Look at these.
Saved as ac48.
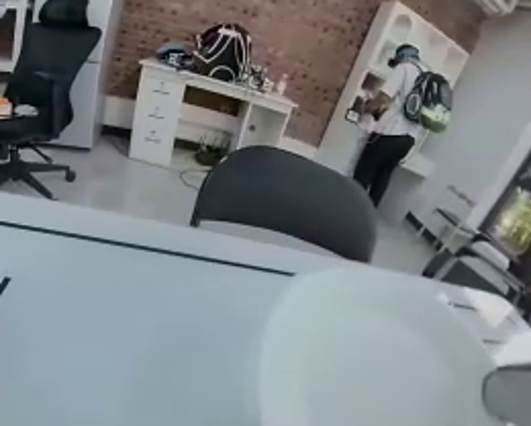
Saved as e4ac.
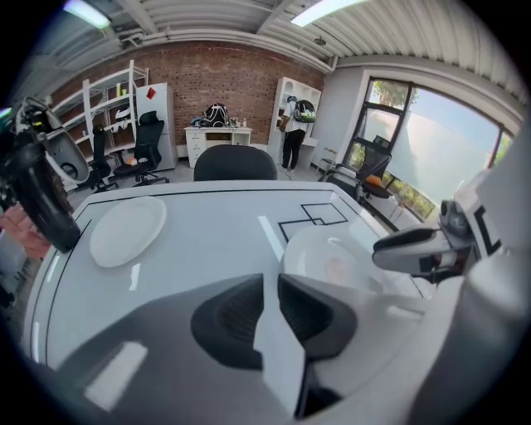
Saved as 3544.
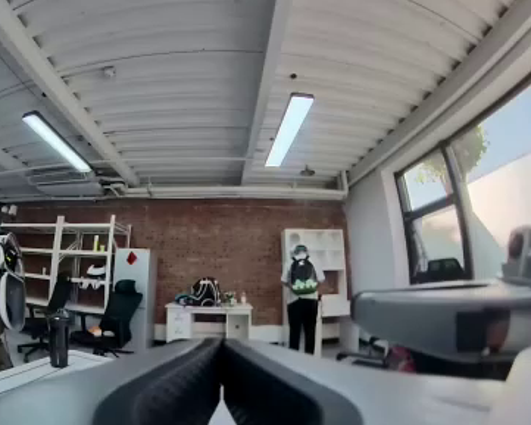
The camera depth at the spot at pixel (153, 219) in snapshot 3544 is 133.6 inches.
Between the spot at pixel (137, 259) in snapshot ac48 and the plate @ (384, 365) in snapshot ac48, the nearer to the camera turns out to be the plate @ (384, 365) in snapshot ac48.
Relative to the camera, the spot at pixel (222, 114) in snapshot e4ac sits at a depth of 66.7 inches.
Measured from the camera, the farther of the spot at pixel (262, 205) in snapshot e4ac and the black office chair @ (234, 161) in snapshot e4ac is the black office chair @ (234, 161) in snapshot e4ac.
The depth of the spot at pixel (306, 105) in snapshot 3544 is 70.8 inches.
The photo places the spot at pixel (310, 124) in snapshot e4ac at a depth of 102.7 inches.
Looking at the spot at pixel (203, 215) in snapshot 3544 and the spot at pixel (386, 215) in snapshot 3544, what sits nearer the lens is the spot at pixel (386, 215) in snapshot 3544.
